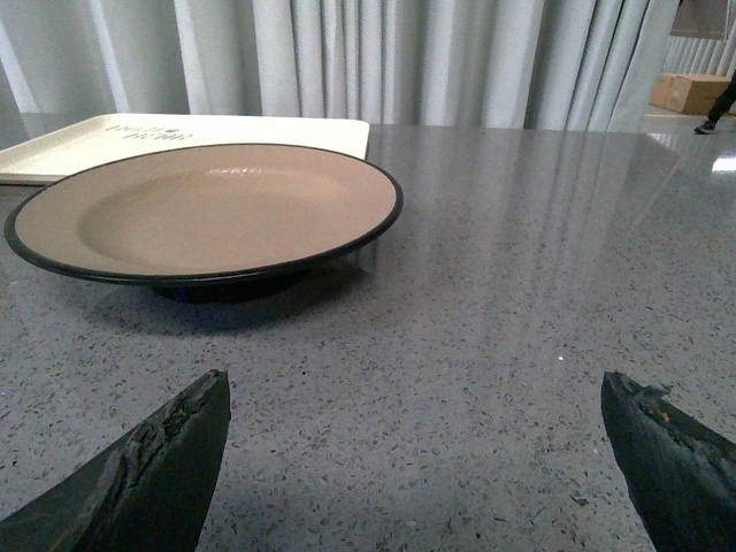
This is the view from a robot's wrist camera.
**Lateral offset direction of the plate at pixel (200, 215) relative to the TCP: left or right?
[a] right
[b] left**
[b]

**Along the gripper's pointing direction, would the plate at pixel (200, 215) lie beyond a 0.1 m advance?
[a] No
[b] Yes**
[b]

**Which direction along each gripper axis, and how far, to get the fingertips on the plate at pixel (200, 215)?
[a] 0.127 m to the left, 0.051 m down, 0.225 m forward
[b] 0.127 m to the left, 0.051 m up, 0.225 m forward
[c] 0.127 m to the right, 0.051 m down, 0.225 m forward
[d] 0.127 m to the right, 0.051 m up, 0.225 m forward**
[a]

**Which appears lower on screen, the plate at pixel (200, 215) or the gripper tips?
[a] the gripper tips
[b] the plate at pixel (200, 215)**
[a]

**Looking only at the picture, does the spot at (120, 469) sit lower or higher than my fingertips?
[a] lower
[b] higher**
[a]

